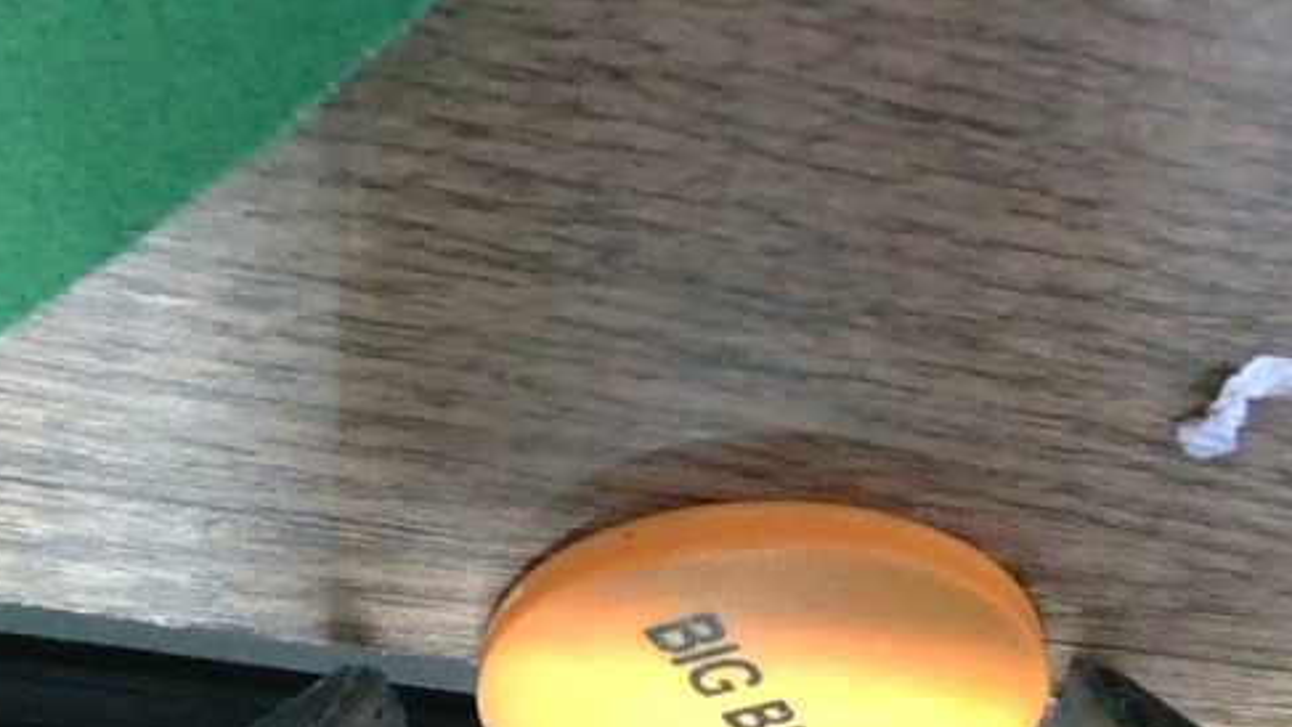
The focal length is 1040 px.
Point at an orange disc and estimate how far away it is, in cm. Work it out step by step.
Pixel: (717, 669)
Edges: (481, 669), (1046, 669)
Size in pixels = 1046 - 481 = 565 px
Actual size ~ 4.7 cm
Distance = focal length * actual size / size in pixels = 1040 * 4.7 / 565 = 8.7 cm
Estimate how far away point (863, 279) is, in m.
0.064
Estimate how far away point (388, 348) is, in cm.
6.7
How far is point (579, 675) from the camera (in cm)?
8.5
